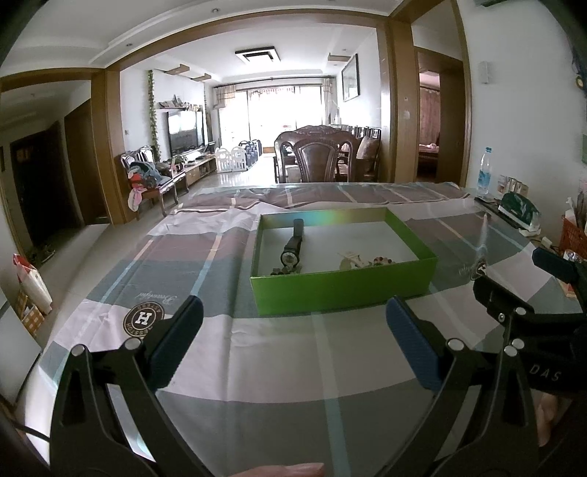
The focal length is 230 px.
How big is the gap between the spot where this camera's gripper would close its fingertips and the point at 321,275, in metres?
0.154

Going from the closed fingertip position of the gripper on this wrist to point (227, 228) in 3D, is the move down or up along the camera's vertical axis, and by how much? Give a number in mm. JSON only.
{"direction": "up", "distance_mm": 46}

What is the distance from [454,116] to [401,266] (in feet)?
11.243

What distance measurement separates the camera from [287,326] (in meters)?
0.291

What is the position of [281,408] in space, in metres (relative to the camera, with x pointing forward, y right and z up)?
(0.184, -0.013, -0.186)

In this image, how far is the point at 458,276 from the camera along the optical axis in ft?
1.129

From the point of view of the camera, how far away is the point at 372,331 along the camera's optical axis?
272 mm

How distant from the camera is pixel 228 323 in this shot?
0.961 ft

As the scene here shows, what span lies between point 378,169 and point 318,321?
2699 mm

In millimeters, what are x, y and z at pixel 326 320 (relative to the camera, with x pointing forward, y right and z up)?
(298, 46, -123)

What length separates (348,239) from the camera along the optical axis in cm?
45.3

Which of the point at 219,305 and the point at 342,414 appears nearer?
the point at 342,414

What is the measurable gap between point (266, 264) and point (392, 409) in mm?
308

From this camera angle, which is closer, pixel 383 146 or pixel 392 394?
pixel 392 394

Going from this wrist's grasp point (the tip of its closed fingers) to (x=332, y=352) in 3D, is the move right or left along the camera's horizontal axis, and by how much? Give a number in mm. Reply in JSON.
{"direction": "right", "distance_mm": 48}

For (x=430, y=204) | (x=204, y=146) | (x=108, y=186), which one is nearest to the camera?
(x=430, y=204)

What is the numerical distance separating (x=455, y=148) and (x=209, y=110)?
5622mm

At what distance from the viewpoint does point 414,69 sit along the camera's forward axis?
1.669 meters

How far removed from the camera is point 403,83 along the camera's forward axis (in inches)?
69.99

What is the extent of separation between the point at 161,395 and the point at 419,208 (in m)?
0.739

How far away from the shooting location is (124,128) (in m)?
2.381

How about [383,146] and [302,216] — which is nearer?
[302,216]

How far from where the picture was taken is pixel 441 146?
2.776 metres

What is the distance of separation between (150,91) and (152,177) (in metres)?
1.801

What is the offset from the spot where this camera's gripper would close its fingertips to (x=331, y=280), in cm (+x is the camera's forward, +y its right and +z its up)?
(15.4, 4.9, -2.8)

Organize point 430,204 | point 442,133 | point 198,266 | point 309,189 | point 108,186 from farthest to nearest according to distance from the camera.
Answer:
1. point 442,133
2. point 108,186
3. point 309,189
4. point 430,204
5. point 198,266

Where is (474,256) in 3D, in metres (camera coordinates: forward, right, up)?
(0.392, 0.412, -0.055)
